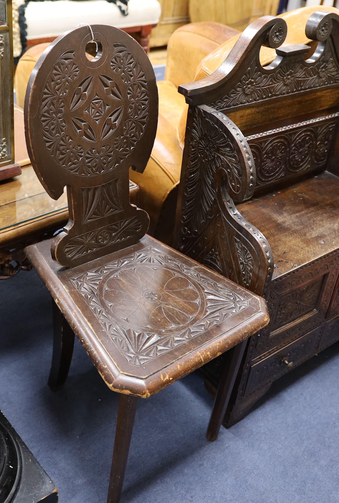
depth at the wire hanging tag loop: 1.39 meters
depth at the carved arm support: 1.68 meters
